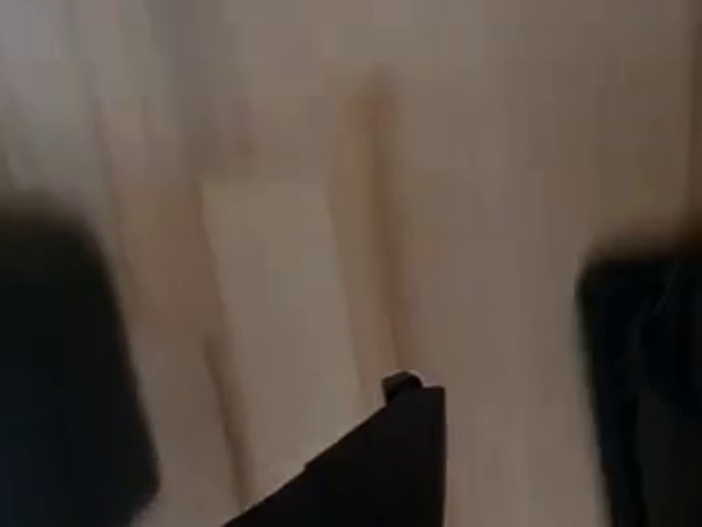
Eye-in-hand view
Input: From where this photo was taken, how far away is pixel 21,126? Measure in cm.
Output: ~23.3 cm
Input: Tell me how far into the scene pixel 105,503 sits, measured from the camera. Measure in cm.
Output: ~25.7 cm
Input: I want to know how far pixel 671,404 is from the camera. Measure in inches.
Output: ~3.4 in
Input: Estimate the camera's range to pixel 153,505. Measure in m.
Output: ~0.270 m
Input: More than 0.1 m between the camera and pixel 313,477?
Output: No
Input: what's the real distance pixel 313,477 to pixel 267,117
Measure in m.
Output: ~0.135 m
